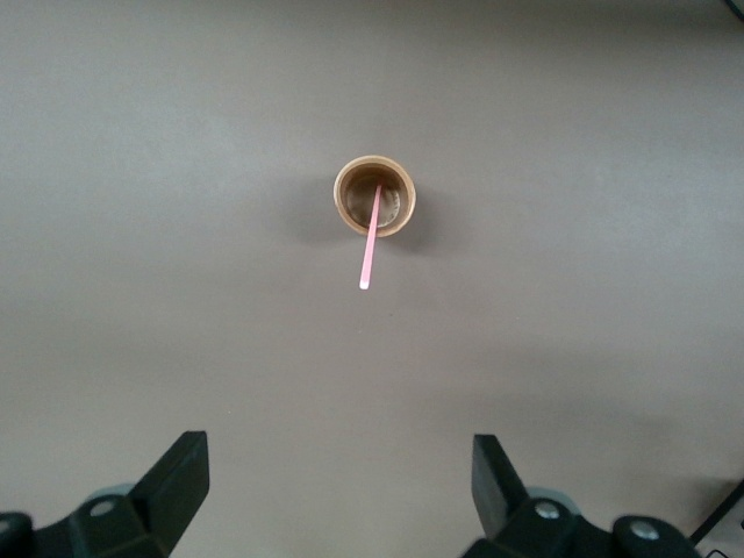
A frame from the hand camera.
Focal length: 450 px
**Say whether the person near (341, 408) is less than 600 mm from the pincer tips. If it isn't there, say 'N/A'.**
N/A

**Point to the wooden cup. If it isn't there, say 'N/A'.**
(374, 195)

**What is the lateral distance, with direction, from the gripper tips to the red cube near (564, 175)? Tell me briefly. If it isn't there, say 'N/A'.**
N/A

